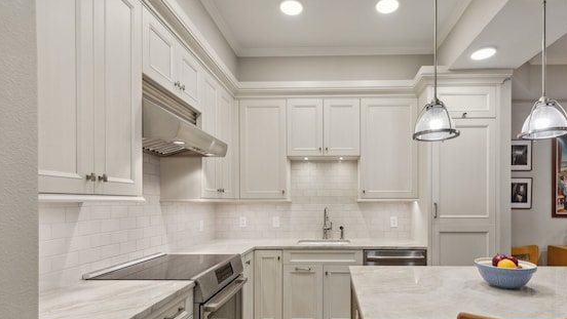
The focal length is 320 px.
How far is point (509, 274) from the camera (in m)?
1.602
